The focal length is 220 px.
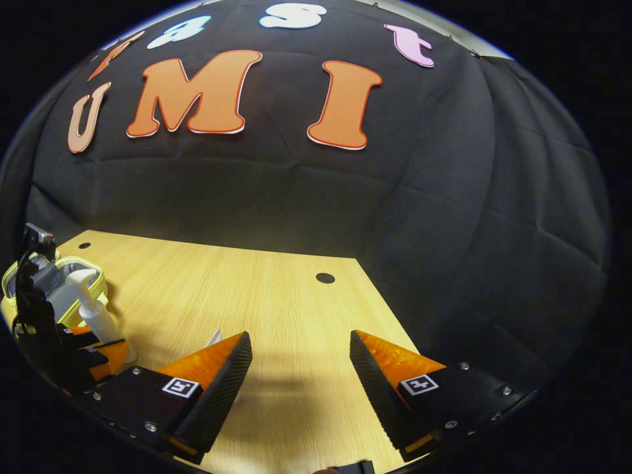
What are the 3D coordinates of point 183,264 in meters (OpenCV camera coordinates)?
(-0.349, 0.081, 0.474)

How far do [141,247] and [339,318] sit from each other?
0.62 metres

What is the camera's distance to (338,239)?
656 millimetres

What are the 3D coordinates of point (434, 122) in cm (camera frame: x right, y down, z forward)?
(38.0, -40.3, 48.8)

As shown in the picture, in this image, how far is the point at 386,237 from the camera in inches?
26.84

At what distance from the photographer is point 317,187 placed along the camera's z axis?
553mm

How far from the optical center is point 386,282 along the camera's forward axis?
708mm

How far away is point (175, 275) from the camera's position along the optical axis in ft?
1.39

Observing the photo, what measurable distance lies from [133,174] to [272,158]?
1.387ft

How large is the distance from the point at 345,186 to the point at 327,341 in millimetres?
437

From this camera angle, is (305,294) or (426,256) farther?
(426,256)

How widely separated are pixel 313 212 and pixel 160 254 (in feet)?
1.54

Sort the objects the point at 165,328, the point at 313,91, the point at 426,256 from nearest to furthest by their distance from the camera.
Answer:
the point at 165,328
the point at 313,91
the point at 426,256

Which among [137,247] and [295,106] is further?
[137,247]

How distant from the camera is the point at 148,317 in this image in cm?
27.8

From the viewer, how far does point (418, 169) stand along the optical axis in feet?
1.86

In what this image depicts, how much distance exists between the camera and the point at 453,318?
20.21 inches

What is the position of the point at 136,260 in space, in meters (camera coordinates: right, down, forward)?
(-0.500, 0.071, 0.429)

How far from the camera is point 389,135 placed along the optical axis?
1.643ft

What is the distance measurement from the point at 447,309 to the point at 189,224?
85.0 centimetres

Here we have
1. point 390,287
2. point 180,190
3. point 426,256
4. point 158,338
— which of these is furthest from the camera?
point 390,287

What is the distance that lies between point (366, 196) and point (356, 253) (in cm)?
22.2

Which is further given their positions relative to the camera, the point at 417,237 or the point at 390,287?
the point at 390,287
